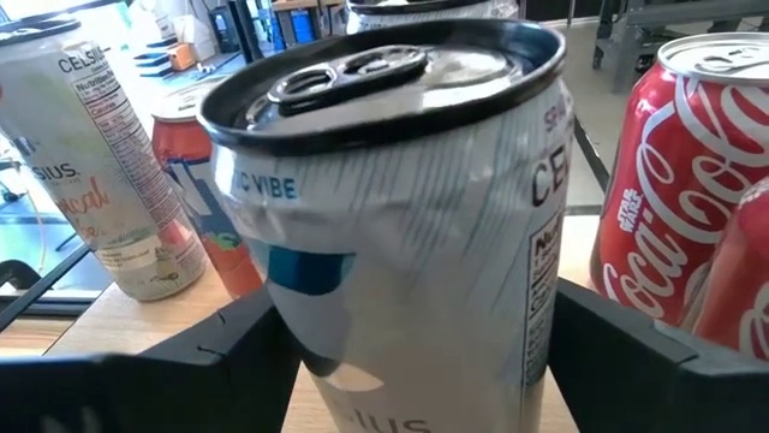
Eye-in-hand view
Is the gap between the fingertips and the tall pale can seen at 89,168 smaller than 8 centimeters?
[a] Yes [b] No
b
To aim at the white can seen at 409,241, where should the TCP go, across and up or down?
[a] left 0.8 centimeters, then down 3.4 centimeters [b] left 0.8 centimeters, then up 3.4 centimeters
b
